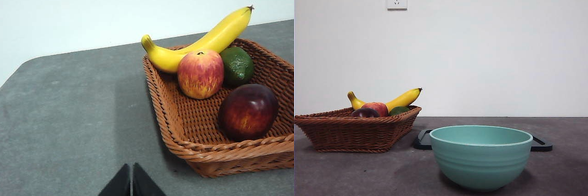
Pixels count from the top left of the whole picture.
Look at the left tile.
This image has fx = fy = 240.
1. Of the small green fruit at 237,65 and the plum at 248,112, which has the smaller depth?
The plum
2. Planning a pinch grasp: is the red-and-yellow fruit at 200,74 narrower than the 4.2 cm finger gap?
No
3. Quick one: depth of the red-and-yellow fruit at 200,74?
342 mm
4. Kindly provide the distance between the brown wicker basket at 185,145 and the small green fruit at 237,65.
212 mm
